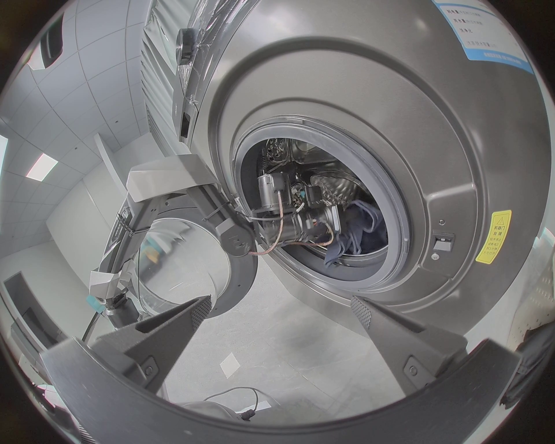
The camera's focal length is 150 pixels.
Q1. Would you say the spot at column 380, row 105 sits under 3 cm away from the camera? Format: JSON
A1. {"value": false}

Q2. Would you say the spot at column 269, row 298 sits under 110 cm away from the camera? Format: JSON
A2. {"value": true}

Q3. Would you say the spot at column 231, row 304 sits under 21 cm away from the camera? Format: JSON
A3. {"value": false}

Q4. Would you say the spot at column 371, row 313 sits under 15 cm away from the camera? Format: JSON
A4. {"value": true}

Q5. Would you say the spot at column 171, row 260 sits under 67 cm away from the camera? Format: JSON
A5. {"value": true}

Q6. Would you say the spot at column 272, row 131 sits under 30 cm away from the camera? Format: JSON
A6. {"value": true}

